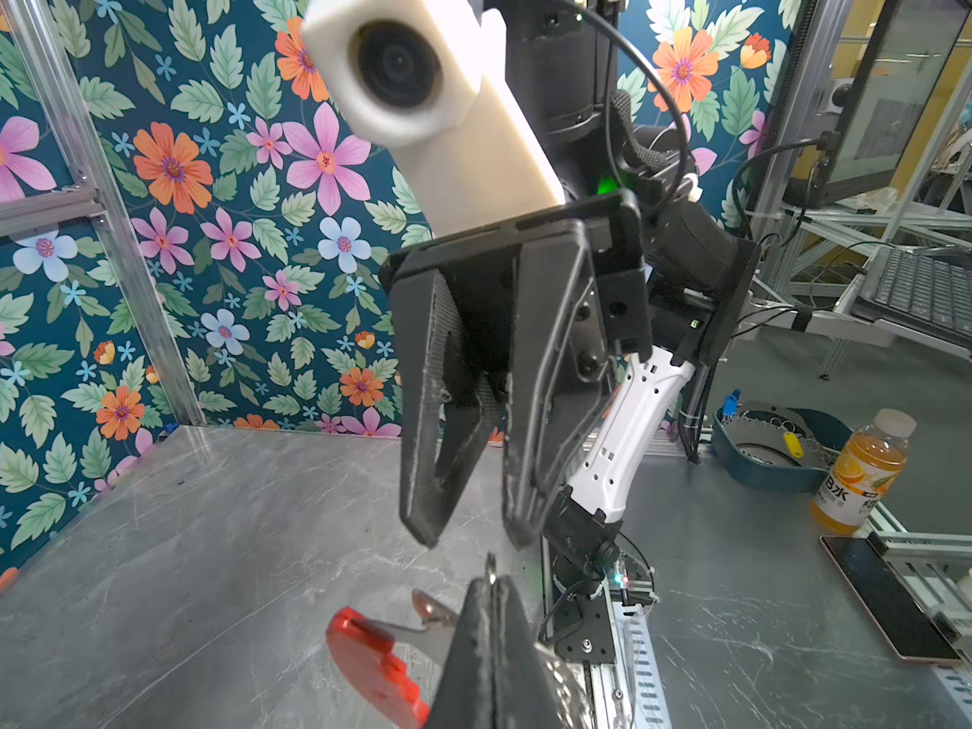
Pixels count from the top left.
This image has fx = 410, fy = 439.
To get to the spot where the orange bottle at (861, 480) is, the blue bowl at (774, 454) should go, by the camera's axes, 1.6 cm to the right, 0.4 cm down and 16.1 cm back.
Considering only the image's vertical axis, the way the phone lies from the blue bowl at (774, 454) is down.
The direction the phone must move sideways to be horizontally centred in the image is left.
